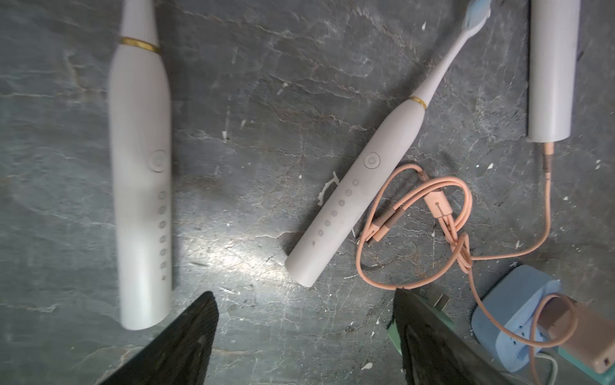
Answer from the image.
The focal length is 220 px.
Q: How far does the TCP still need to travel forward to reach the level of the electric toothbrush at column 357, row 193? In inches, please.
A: Approx. 2.3 in.
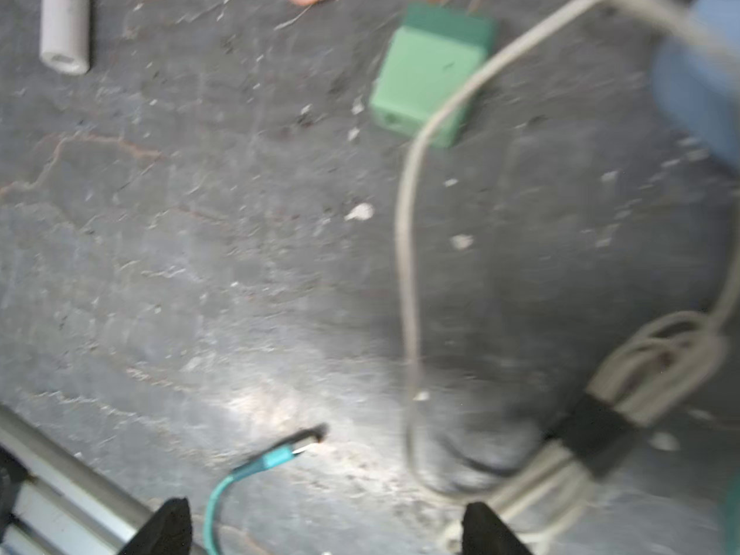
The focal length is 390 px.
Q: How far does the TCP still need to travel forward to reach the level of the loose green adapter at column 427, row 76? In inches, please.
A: Approx. 4.9 in.
